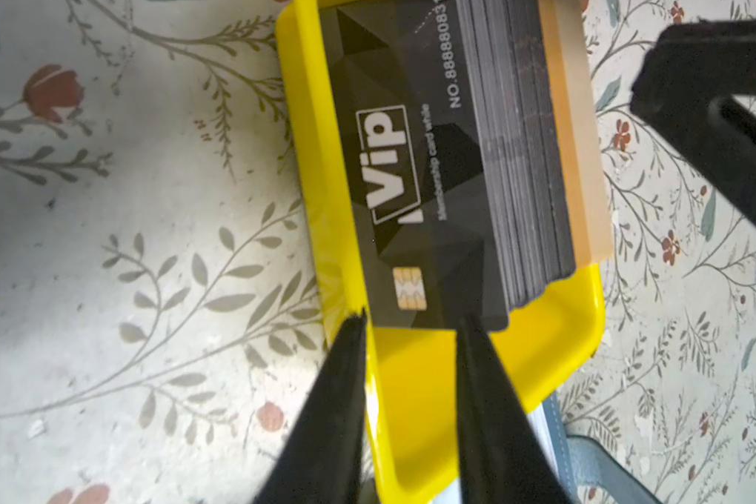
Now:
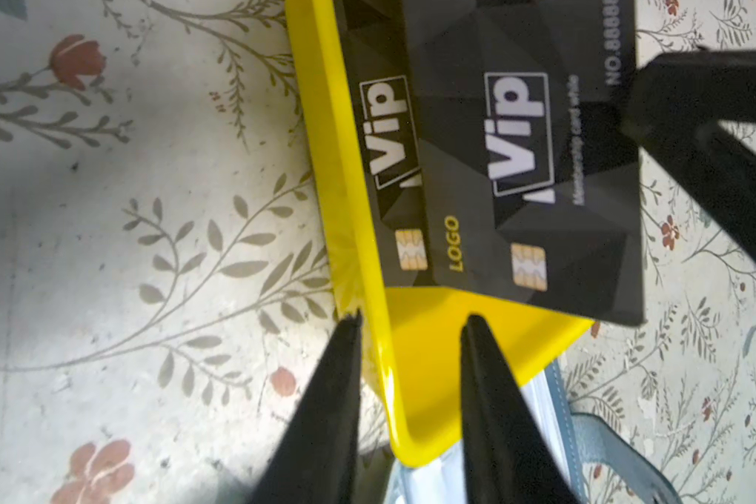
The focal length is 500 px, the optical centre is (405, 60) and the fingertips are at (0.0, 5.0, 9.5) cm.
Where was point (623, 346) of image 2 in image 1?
[621, 365]
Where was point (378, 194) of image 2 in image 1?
[374, 228]
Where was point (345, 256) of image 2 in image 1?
[335, 286]
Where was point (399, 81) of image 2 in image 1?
[397, 111]
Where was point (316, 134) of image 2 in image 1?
[305, 161]
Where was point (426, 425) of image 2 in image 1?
[415, 469]
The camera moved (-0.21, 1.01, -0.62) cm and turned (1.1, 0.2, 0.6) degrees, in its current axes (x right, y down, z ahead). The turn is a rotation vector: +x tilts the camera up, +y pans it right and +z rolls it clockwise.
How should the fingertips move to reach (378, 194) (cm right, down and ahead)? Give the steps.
Match in image 1: (374, 228)
Lens distortion: small
Without the rotation = (374, 228) rotated by (-1.1, -0.2, -0.6) degrees = (374, 239)
Shift in y = 239 - 194 = 45 px
Pixels from centre = 239 - 60 = 179 px
Depth = (focal length * move down - pixels from centre * move ahead) / shift = (500 * 1.01 - 179 * (-0.62)) / 45 = (505 - (-110.98)) / 45 = 615.98 / 45 = 13.7 cm
Right of the camera ~ -0.8 cm
Down from the camera ~ 3.4 cm
From the fingertips = (right, down, depth) - fingertips = (-0.8, 3.4, 13.7) - (0.0, 5.0, 9.5) = (-0.8, -1.6, 4.2) cm
Would closing now pinch that exact spot? no
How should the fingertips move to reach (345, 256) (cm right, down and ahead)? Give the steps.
Match in image 1: (335, 286)
Lens distortion: small
Without the rotation = (335, 286) rotated by (-1.1, -0.2, -0.6) degrees = (335, 299)
Shift in y = 299 - 256 = 43 px
Pixels from centre = 299 - 60 = 239 px
Depth = (focal length * move down - pixels from centre * move ahead) / shift = (500 * 1.01 - 239 * (-0.62)) / 43 = (505 - (-148.18)) / 43 = 653.18 / 43 = 15.2 cm
Right of the camera ~ -1.9 cm
Down from the camera ~ 5.6 cm
From the fingertips = (right, down, depth) - fingertips = (-1.9, 5.6, 15.2) - (0.0, 5.0, 9.5) = (-1.9, 0.6, 5.7) cm
Would closing now pinch that exact spot? no
